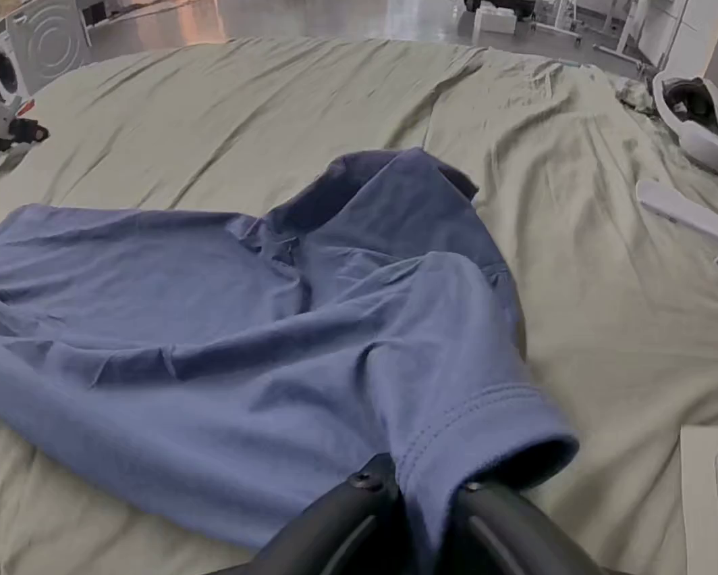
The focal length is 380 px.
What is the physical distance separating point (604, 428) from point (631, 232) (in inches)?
9.23

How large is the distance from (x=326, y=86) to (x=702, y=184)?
605 mm

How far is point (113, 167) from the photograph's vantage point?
0.461 m

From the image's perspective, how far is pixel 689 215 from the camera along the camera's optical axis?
34.4cm

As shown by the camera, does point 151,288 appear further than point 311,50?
No

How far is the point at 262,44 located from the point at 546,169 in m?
0.731

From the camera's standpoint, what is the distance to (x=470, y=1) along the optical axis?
9.577ft

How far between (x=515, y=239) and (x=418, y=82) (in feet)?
1.260

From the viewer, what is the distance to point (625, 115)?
1.696 feet

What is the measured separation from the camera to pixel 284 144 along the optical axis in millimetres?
453

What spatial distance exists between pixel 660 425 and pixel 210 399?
0.317 m

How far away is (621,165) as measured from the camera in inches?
16.34

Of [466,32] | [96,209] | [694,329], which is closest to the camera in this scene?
[694,329]

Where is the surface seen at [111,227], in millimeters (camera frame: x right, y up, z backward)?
(-259, 63, -350)

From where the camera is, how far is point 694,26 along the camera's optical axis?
152.8cm

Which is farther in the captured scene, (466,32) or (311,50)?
(466,32)

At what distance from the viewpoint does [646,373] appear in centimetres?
23.9

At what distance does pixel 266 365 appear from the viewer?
0.793 ft

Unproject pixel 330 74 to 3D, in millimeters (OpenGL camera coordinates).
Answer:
(-61, 368, -608)

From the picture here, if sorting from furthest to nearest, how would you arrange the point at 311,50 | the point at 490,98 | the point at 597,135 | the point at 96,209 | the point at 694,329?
the point at 311,50 > the point at 490,98 > the point at 597,135 > the point at 96,209 > the point at 694,329

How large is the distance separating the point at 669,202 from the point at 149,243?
0.583m

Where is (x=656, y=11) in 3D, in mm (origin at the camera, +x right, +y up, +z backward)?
(2510, 2556, -2125)

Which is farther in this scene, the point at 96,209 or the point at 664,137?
the point at 664,137
